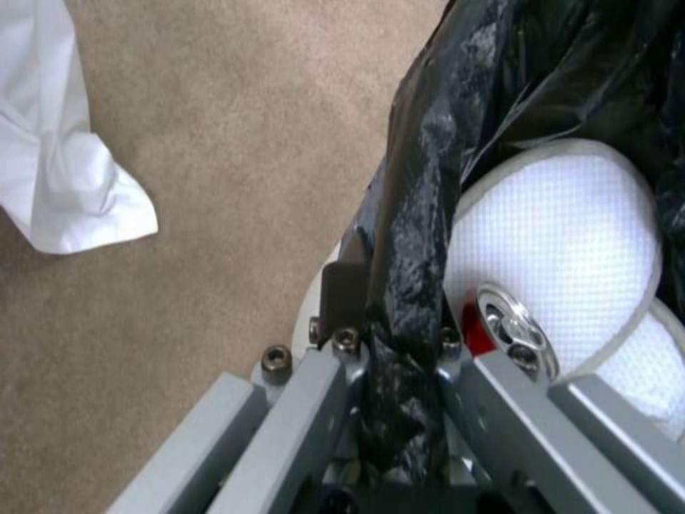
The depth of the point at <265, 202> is 52.8 cm.
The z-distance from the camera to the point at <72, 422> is 35.0 cm.
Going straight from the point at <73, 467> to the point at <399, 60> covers 79.3 cm.
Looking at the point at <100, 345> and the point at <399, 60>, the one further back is the point at <399, 60>.
